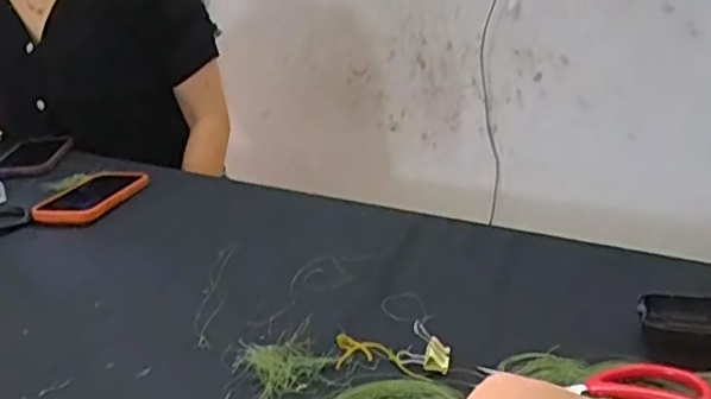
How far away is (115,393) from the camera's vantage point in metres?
0.469

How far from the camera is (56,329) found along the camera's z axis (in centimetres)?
55.0

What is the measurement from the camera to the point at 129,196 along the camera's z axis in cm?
81.8

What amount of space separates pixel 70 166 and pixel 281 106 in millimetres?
873

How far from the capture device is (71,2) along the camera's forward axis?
1065 mm

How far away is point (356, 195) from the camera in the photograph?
1.694 meters

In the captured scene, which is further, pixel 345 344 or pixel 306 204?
pixel 306 204

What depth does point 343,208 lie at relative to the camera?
73.4 cm

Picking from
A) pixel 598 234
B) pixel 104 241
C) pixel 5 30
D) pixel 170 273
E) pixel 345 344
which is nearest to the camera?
pixel 345 344

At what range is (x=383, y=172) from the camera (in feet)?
5.245

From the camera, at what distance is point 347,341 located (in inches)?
20.21

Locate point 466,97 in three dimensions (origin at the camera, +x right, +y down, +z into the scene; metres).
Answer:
(0.213, -0.195, 1.346)

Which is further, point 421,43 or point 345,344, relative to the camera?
point 421,43

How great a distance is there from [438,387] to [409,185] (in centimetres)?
112.3

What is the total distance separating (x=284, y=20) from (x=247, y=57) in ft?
0.574

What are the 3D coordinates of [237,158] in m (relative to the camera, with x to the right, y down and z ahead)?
(-0.324, -0.112, 1.917)

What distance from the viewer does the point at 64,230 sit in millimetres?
741

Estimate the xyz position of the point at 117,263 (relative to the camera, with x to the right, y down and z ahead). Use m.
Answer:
(-0.229, 0.061, 0.672)

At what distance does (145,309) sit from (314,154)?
120.3 centimetres

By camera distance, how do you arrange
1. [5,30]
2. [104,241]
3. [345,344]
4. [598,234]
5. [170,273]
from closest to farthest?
1. [345,344]
2. [170,273]
3. [104,241]
4. [5,30]
5. [598,234]

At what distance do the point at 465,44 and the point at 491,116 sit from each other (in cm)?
14.9

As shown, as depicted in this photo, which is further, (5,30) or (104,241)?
(5,30)

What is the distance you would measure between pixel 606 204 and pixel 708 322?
842mm
